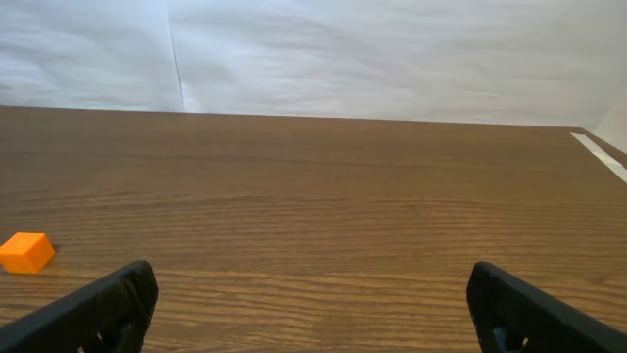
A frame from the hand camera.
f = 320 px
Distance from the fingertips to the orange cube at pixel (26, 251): 0.317 metres.
